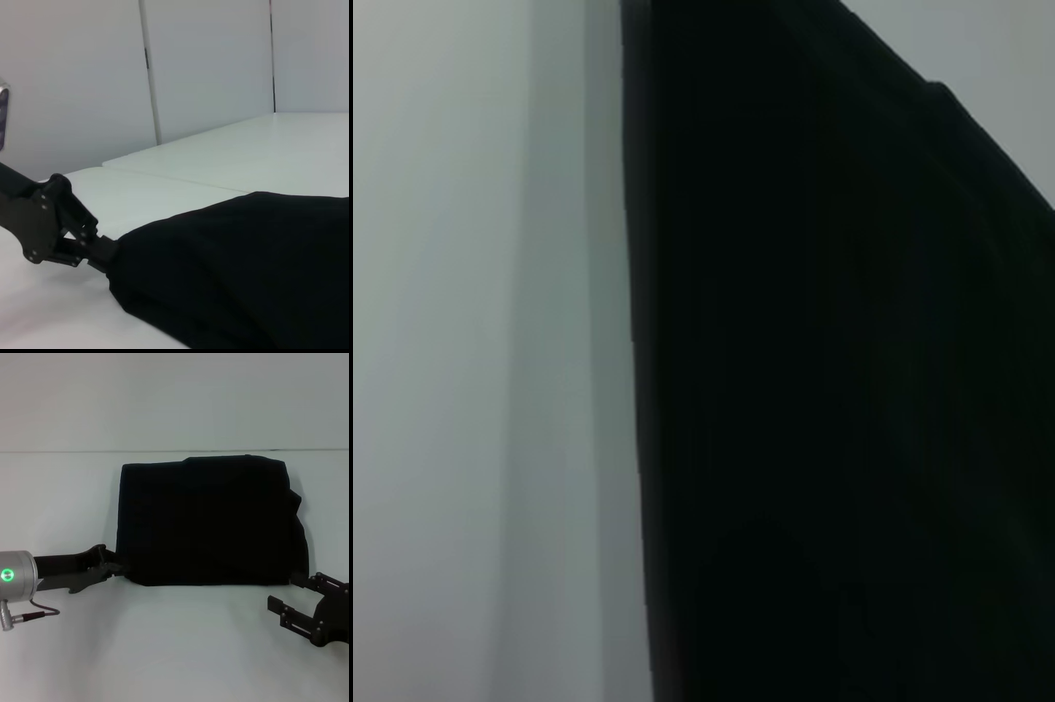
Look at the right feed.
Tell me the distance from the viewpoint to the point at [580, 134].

approx. 23.1 cm

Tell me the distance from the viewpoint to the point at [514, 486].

approx. 18.5 cm

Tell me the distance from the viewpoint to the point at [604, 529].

approx. 20.3 cm

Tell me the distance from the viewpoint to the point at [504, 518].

approx. 18.1 cm

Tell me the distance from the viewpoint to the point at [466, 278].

approx. 18.9 cm

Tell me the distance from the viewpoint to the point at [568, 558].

approx. 19.2 cm

